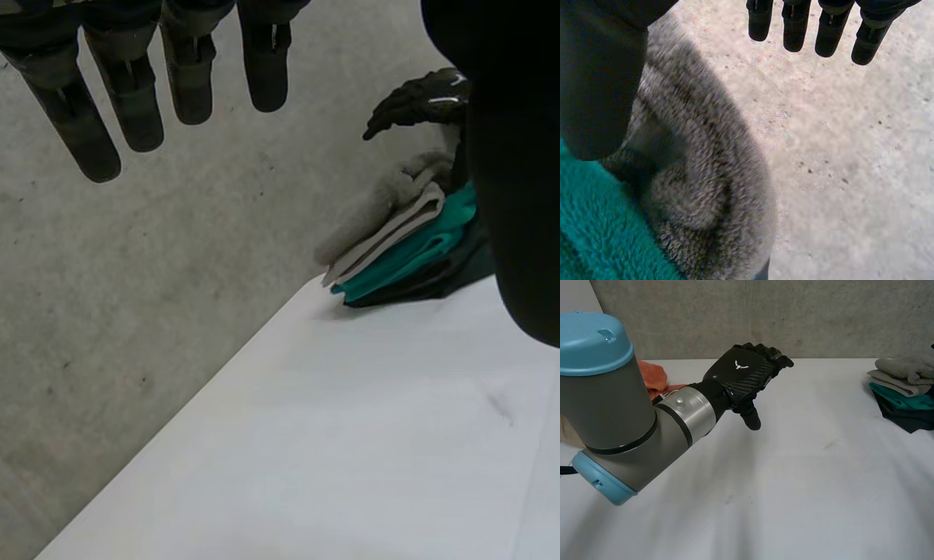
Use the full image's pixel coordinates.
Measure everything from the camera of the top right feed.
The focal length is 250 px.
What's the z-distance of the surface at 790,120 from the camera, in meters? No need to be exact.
Close to 0.52 m.

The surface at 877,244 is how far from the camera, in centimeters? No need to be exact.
Roughly 49 cm from the viewpoint.

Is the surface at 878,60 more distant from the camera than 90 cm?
No.

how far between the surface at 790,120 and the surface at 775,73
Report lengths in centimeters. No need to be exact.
Roughly 11 cm.

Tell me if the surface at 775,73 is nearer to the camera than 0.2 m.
No.

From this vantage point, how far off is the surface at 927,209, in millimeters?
Roughly 484 mm from the viewpoint.

